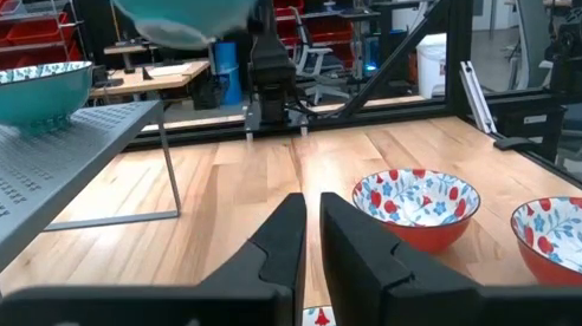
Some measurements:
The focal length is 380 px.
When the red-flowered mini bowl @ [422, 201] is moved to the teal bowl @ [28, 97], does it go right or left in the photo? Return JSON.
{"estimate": "left"}
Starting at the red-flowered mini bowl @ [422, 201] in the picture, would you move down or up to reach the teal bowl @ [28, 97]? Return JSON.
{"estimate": "up"}
